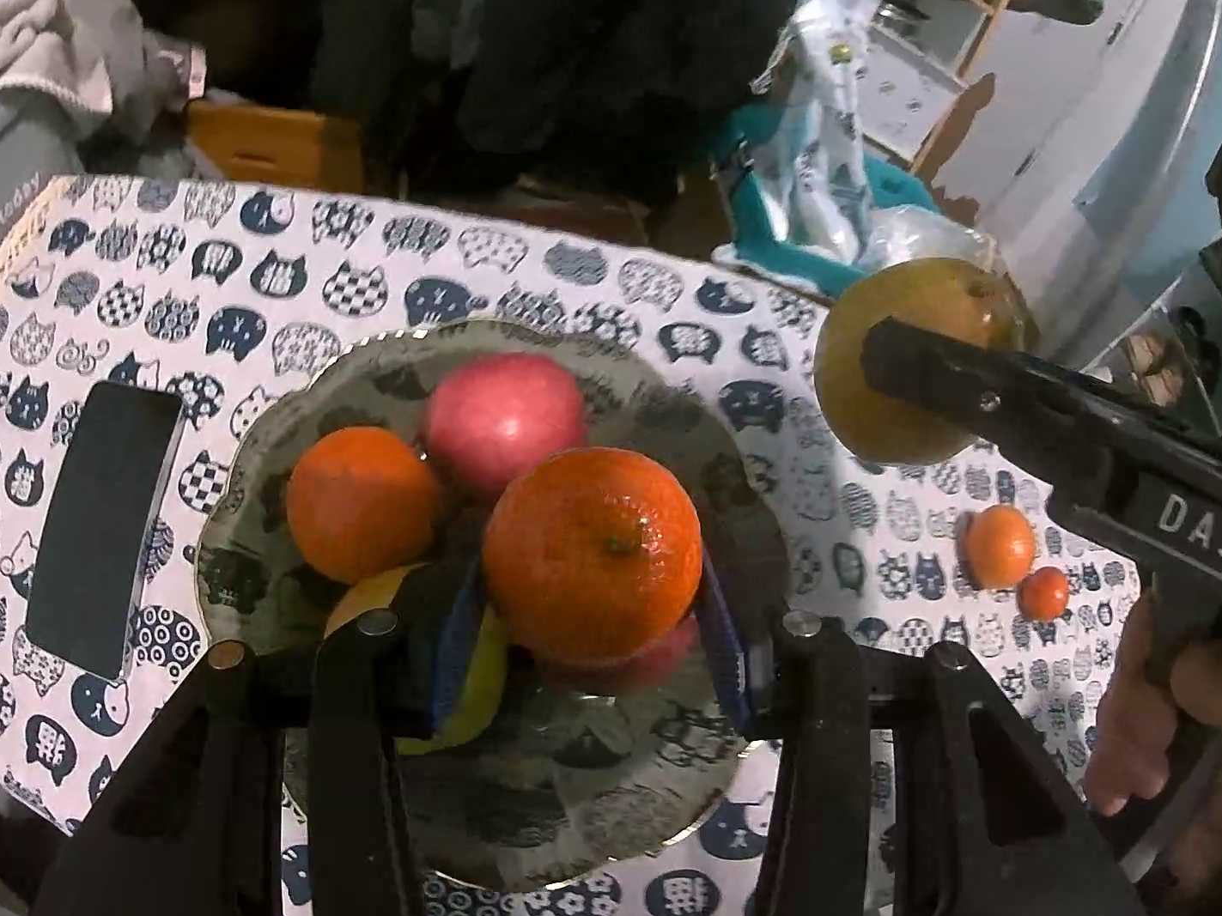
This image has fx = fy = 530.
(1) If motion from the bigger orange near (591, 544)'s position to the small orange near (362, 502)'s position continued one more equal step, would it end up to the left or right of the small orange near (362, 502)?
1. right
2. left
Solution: 2.
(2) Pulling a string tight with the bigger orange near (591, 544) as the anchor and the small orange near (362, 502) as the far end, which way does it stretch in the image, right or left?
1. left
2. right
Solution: 1.
